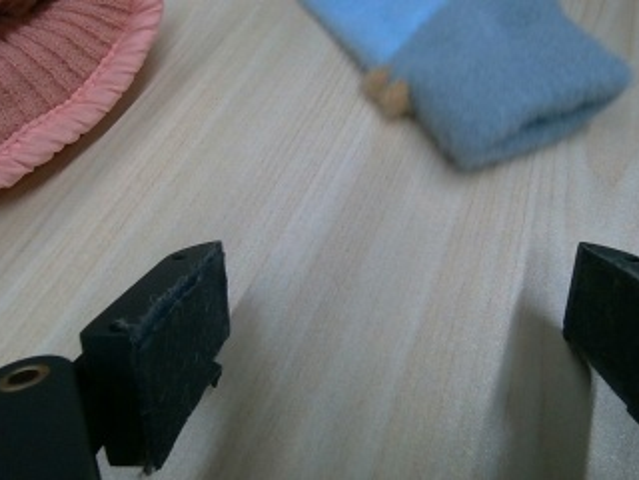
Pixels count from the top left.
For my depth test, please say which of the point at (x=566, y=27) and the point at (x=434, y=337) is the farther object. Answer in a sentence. Comparing the point at (x=566, y=27) with the point at (x=434, y=337), the object at greater depth is the point at (x=566, y=27).
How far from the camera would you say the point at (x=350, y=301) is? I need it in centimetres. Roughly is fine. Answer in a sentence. The photo places the point at (x=350, y=301) at a depth of 11 centimetres.
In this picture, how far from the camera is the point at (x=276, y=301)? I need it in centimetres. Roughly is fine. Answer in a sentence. The depth of the point at (x=276, y=301) is 11 centimetres.
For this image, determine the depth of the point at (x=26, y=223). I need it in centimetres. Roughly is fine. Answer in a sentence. Along the camera's viewing axis, the point at (x=26, y=223) is 12 centimetres out.
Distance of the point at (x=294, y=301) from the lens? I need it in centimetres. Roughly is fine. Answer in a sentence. The range from the camera to the point at (x=294, y=301) is 11 centimetres.
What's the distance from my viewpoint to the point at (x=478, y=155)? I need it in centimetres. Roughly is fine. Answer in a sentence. The distance between the lens and the point at (x=478, y=155) is 12 centimetres.
